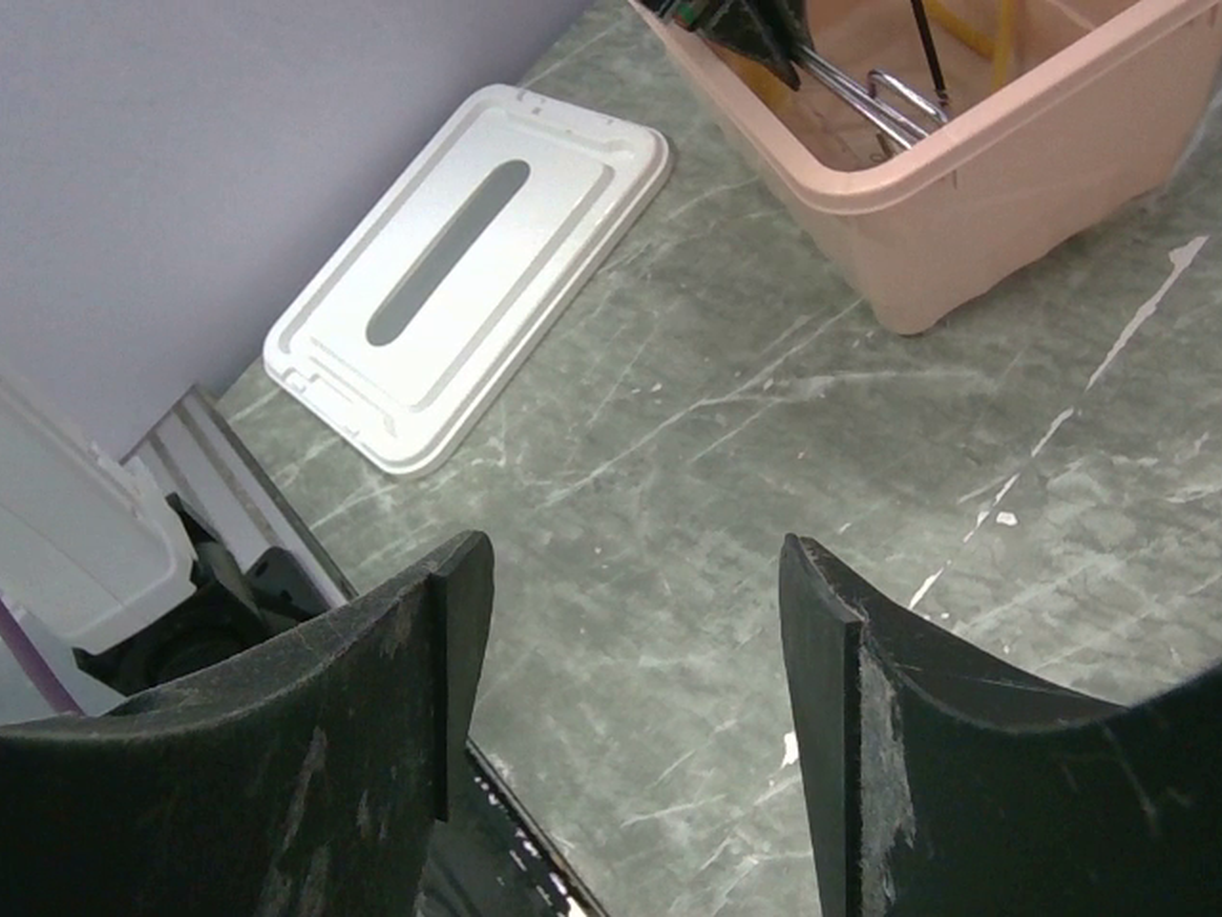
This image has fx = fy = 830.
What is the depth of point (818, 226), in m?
0.413
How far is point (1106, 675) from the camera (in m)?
0.340
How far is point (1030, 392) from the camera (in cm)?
40.3
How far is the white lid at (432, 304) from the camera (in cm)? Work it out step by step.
Real span ≈ 28.8 cm
Edge pixels: (331, 427), (592, 113)
Span in the image = √((592 − 331)² + (427 − 113)²) = 408 px
Depth = focal length × real span ÷ span in the image = 830 × 28.8 ÷ 408 = 58.6 cm
